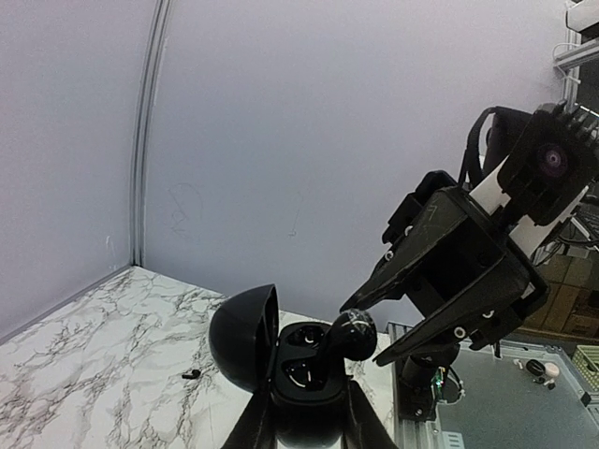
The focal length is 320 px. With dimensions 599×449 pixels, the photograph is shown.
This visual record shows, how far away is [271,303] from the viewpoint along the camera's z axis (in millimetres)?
105

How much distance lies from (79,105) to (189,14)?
1.211 ft

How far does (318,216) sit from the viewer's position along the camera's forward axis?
0.72 m

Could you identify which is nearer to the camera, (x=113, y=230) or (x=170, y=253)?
(x=113, y=230)

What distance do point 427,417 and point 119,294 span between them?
69.9cm

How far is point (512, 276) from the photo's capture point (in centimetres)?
12.7

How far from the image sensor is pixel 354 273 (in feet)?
2.43

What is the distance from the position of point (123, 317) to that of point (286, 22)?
74.6 centimetres

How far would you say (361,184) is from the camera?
0.69 meters

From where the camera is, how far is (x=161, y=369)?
0.47m

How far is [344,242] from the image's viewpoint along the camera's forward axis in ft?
2.38

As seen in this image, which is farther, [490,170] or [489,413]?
[489,413]

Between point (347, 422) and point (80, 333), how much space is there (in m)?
0.63

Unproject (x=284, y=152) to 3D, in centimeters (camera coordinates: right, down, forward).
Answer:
(-4.8, -17.9, 70.1)

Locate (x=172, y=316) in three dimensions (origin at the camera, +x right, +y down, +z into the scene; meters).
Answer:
(-0.286, 0.185, 0.623)

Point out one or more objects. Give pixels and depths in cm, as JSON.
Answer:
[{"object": "charging case", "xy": [301, 398], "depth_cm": 7.4}]

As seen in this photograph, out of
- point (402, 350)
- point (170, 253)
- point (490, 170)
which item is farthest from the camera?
point (170, 253)

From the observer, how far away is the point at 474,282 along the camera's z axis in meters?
0.13
